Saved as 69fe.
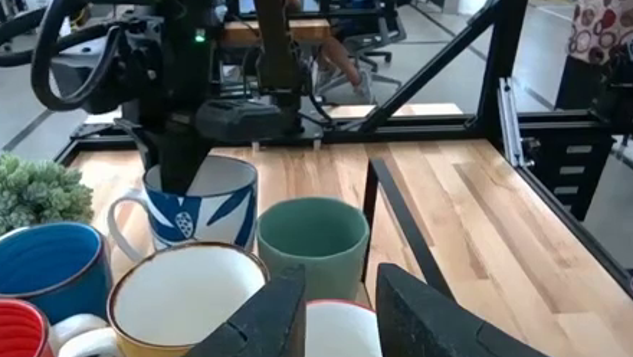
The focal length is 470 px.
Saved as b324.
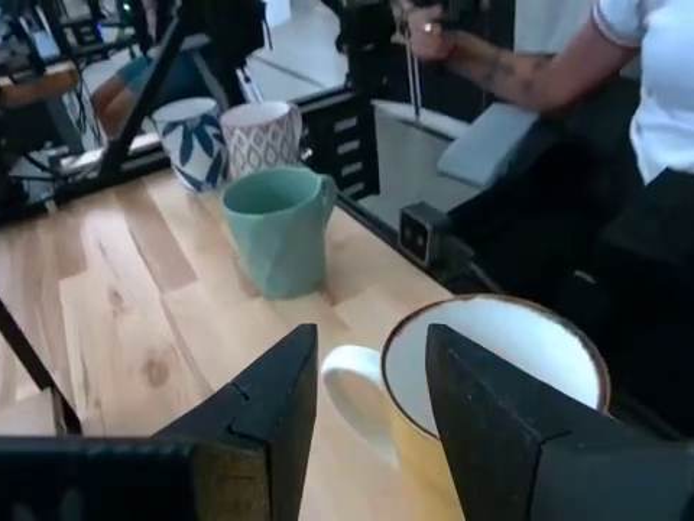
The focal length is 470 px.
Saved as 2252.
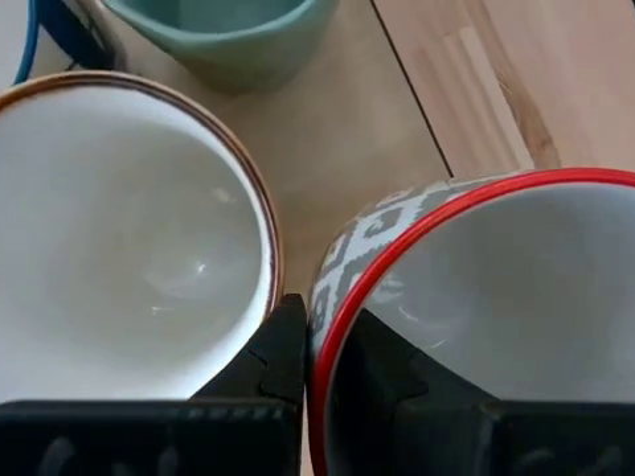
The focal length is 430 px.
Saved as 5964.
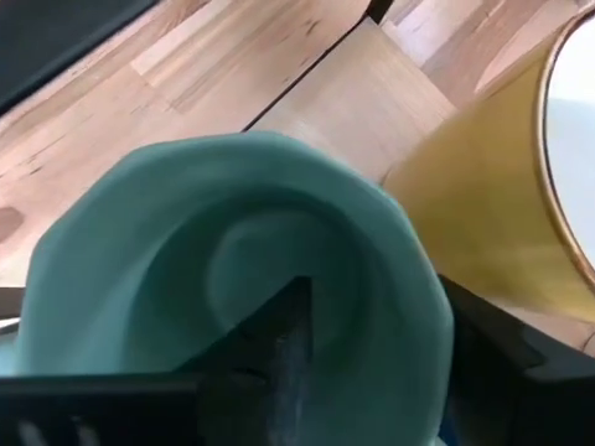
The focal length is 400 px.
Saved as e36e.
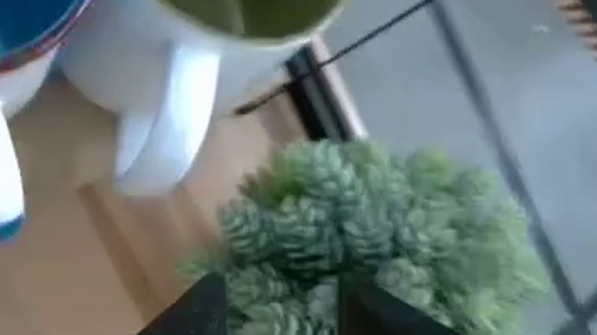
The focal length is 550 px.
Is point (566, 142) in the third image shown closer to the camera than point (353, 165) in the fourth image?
No

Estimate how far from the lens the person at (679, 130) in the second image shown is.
55 cm

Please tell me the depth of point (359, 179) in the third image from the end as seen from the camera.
27 cm

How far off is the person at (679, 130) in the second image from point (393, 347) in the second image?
52 cm

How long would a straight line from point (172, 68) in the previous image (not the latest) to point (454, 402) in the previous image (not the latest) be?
22 cm

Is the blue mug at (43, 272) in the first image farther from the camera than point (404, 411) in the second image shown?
Yes

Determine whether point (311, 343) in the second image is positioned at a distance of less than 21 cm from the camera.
Yes

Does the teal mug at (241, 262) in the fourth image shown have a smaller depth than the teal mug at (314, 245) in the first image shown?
Yes

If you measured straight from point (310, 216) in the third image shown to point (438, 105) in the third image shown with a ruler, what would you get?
10 cm

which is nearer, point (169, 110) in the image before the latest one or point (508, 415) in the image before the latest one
Point (508, 415) in the image before the latest one

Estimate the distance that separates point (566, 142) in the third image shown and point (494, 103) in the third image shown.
5 cm

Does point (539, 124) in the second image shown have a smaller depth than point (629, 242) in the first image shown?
Yes

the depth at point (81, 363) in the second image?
40 cm

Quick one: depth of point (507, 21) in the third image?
26 cm

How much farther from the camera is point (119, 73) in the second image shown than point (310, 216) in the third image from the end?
174 cm

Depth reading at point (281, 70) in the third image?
24 cm

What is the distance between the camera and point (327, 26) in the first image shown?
189 cm

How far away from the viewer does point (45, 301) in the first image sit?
29 cm

